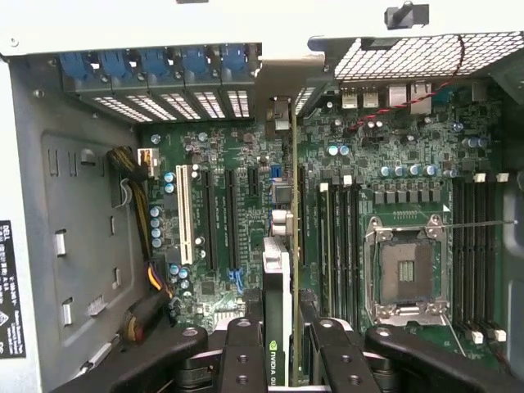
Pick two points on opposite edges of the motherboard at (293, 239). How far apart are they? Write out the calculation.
Real size ≈ 31.5 cm
Edges: (154, 248), (500, 226)
Apparent size = √((500 - 154)² + (248 - 226)²) = 347 px
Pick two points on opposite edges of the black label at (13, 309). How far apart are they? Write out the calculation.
Real size ≈ 5.1 cm
Edges: (13, 247), (13, 357)
Apparent size = 357 - 247 = 110 px
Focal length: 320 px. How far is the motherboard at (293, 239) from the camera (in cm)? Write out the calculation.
Distance = focal length · real size / apparent size = 320 · 31.5 / 347 = 29.0 cm
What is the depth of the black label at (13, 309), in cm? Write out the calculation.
Distance = focal length · real size / apparent size = 320 · 5.1 / 110 = 14.8 cm
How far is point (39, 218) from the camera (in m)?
0.154
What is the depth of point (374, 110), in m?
0.280
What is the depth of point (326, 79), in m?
0.178
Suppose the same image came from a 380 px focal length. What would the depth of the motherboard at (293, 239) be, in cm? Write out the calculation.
Distance = focal length · real size / apparent size = 380 · 31.5 / 347 = 34.5 cm
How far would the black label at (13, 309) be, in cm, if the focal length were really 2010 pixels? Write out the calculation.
Distance = focal length · real size / apparent size = 2010 · 5.1 / 110 = 93.2 cm
